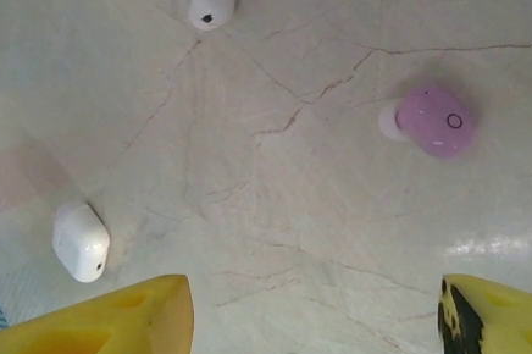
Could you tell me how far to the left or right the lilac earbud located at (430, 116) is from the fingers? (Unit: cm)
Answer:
Right 3cm.
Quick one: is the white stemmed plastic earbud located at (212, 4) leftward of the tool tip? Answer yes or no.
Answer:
Yes.
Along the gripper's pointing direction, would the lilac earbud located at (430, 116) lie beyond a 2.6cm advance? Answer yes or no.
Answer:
Yes.
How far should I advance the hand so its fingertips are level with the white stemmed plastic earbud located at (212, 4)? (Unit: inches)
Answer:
Around 4in.
